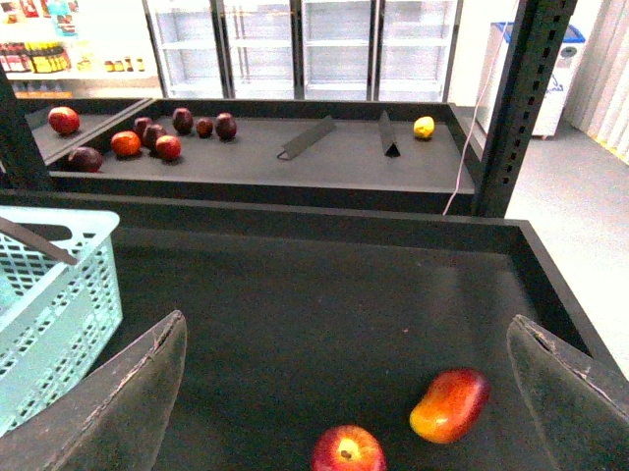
(1) need distance the apple at [349, 450] to the orange-red fruit at [450, 404]
Solution: 136 millimeters
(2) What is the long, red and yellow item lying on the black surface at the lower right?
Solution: It looks like a mango.
(3) How far away does the apple at [349, 450] sit from the point where this was shot?
Solution: 401 millimeters
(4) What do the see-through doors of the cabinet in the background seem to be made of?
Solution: They seem to be made of glass.
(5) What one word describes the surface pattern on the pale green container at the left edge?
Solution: Grid
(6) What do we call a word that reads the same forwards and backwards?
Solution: It is called a palindrome.
(7) Is the distance from the camera to the point at [414, 309] greater than the distance to the orange-red fruit at [450, 404]? Reply YES or NO.
Solution: YES
